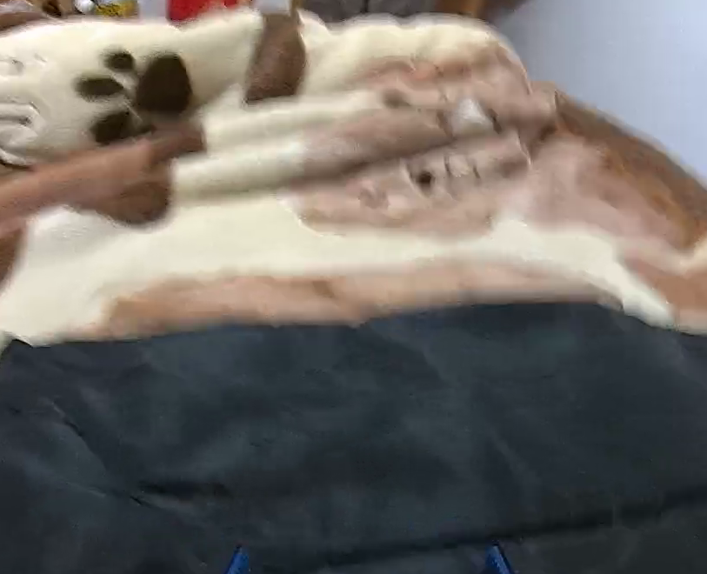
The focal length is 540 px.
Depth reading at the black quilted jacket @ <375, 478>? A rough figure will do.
14 cm
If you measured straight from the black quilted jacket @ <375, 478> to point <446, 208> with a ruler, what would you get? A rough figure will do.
41 cm
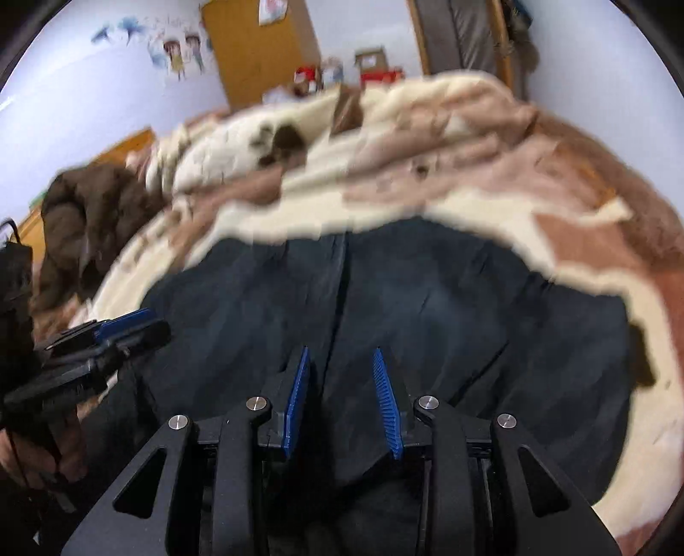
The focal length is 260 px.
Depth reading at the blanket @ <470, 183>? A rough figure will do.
37 cm
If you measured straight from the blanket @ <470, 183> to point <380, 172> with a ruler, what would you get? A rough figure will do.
17 cm
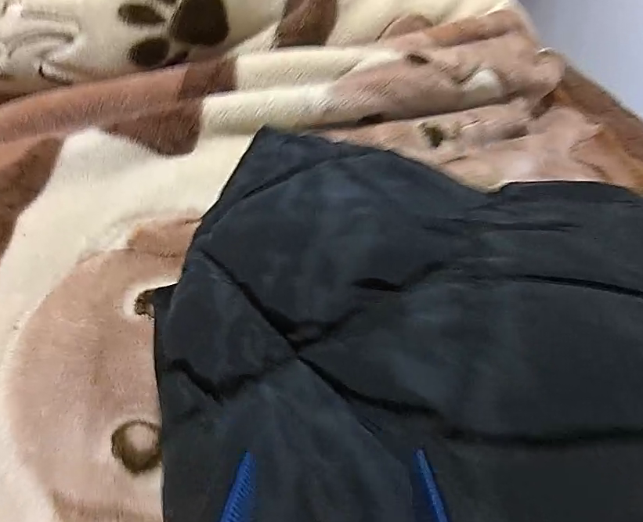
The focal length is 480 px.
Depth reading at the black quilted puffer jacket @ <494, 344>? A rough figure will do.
18 cm
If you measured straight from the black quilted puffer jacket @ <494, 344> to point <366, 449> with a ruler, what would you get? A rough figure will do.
7 cm
